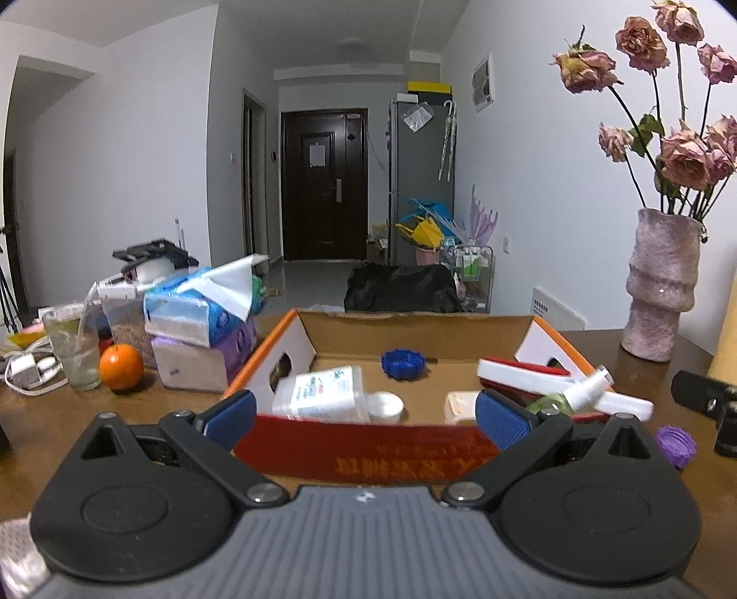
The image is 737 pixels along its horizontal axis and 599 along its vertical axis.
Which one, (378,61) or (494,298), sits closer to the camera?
(494,298)

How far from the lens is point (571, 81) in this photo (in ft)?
0.827

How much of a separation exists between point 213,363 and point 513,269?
1604 mm

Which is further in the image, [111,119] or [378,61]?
[378,61]

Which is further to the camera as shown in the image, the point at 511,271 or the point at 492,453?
the point at 511,271

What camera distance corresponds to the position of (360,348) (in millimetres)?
454

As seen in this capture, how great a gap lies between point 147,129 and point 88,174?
759mm

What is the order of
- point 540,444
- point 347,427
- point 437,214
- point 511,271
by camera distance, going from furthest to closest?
point 437,214, point 511,271, point 347,427, point 540,444

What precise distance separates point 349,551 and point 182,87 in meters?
3.021

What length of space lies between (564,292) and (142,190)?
2.939 m

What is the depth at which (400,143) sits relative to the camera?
2.661 meters

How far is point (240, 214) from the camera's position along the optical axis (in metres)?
3.154

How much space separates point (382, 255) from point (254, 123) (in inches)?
87.09

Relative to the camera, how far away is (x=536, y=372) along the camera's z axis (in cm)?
30.0

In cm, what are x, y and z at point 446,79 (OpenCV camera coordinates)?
(75.8, -217.4, 271.7)

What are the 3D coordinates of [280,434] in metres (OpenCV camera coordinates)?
(-0.063, 0.093, 0.234)

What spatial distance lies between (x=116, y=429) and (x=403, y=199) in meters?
2.914

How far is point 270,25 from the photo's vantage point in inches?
93.70

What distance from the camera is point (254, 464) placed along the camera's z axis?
252 millimetres

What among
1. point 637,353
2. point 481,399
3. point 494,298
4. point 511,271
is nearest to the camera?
point 481,399

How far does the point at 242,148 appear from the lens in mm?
2984

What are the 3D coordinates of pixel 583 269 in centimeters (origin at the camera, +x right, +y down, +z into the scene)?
(74.7, -13.1, 101.9)

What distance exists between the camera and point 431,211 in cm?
242.2
